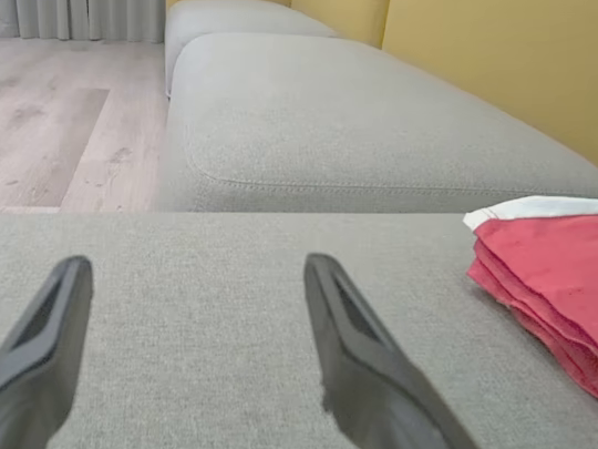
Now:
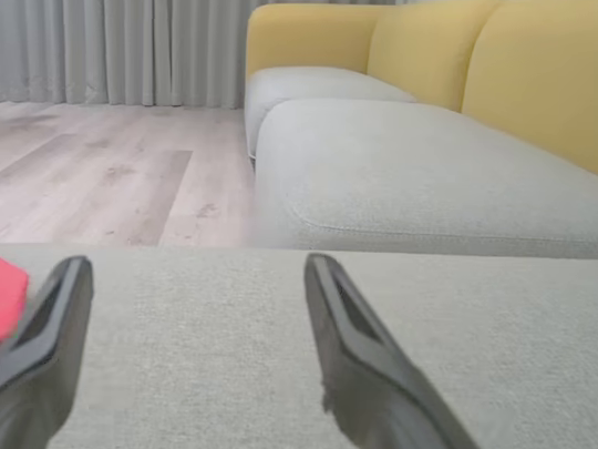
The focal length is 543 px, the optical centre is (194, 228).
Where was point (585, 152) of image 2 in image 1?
[501, 91]
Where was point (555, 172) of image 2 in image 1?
[471, 113]
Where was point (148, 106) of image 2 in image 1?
[64, 40]
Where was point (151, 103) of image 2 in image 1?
[67, 37]
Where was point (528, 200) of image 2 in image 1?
[442, 145]
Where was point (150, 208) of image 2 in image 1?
[59, 154]
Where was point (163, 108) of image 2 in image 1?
[80, 42]
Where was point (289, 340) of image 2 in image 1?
[138, 350]
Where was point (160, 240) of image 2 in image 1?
[68, 189]
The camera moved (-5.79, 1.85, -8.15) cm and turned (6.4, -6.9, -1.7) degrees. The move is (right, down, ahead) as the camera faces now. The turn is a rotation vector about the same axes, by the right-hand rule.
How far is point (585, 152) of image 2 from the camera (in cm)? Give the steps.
In image 1: (501, 91)
Lens distortion: too large to triangulate
Depth: about 101.4 cm
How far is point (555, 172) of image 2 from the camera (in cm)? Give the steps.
In image 1: (471, 113)
Lens distortion: small
Without the rotation = (471, 113) rotated by (-6.4, 6.9, 1.7) degrees = (556, 179)
Parallax in y = 179 - 172 = 7 px, too small to triangulate
Depth: about 85.6 cm
